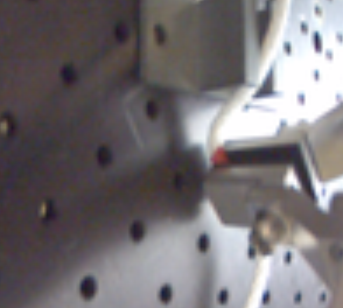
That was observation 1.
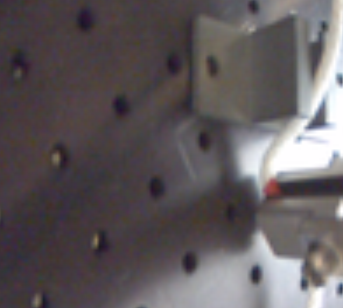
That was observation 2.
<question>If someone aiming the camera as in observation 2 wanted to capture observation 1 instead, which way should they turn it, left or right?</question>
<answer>right</answer>
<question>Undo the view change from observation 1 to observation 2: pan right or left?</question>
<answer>right</answer>
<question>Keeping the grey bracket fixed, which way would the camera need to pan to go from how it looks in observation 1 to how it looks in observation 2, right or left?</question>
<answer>left</answer>
